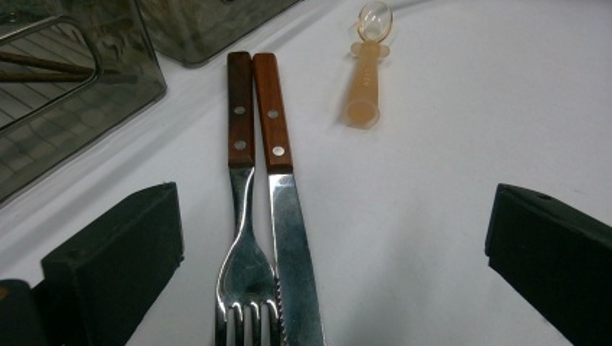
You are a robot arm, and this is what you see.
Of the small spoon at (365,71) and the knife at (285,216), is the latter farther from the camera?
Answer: no
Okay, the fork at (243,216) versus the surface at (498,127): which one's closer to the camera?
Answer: the fork at (243,216)
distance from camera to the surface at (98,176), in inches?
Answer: ~6.1 in
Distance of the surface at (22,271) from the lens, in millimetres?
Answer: ~125 mm
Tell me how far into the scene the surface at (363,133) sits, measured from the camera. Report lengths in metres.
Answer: ~0.182 m
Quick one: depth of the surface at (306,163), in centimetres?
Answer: ~16.7 cm
